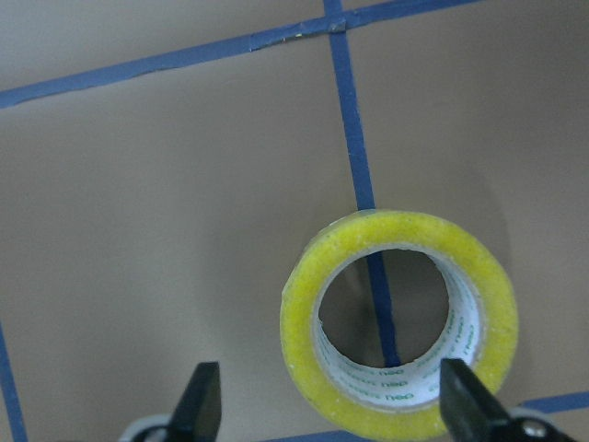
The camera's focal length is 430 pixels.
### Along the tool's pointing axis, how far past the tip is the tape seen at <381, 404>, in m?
~0.047 meters

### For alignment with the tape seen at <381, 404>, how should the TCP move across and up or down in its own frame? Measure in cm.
right by 3.0 centimeters, down by 3.8 centimeters

